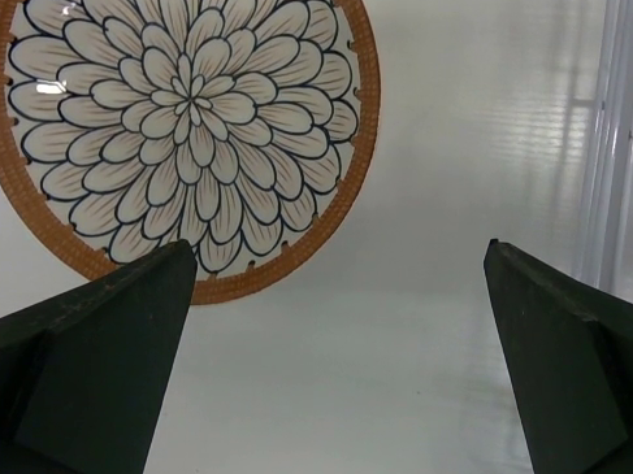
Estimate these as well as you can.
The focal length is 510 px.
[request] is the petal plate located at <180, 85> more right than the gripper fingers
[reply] nope
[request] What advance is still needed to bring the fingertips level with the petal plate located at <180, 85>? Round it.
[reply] about 13 centimeters
